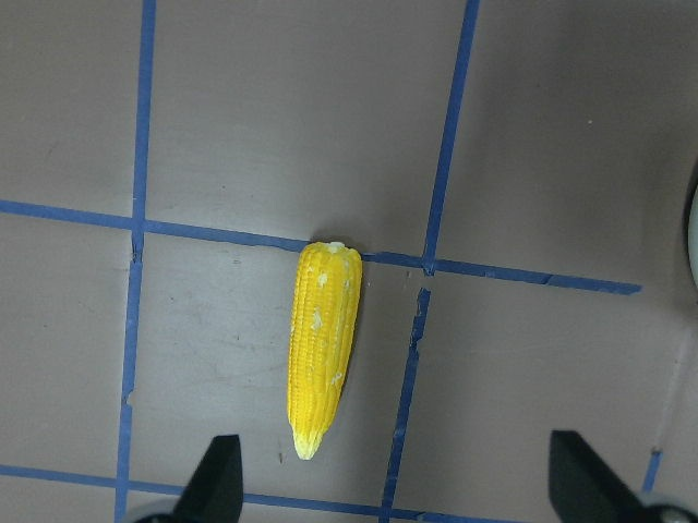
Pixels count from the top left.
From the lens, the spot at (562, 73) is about 388 mm away.
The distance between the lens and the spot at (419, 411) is 461 mm.
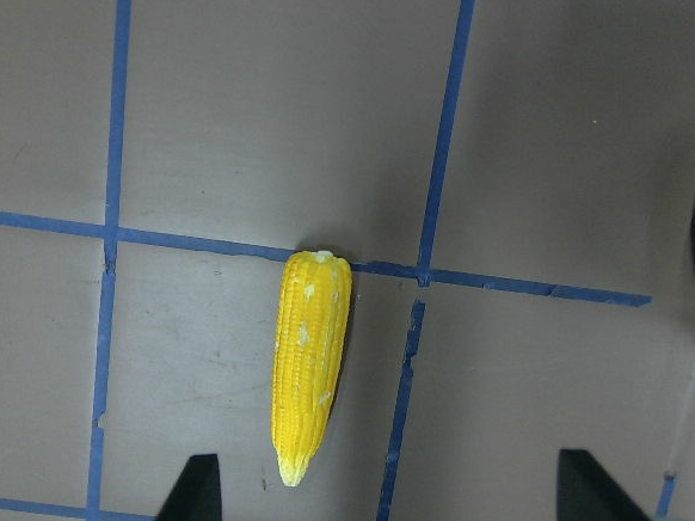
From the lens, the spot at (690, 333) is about 452 mm away.
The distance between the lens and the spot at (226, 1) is 382 mm.
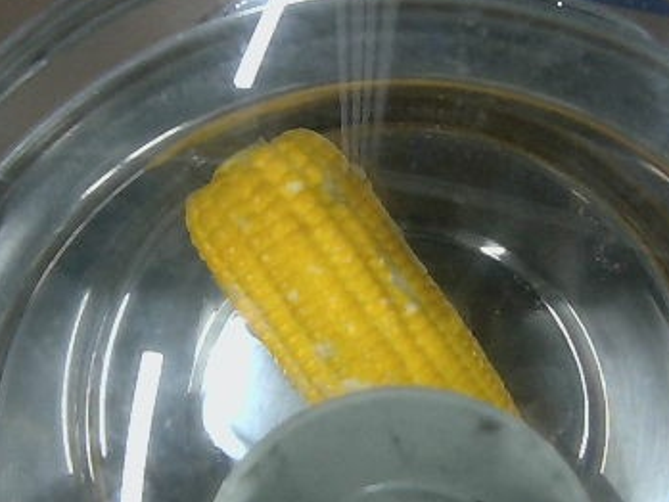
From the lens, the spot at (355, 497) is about 145 mm away.
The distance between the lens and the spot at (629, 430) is 273 mm.
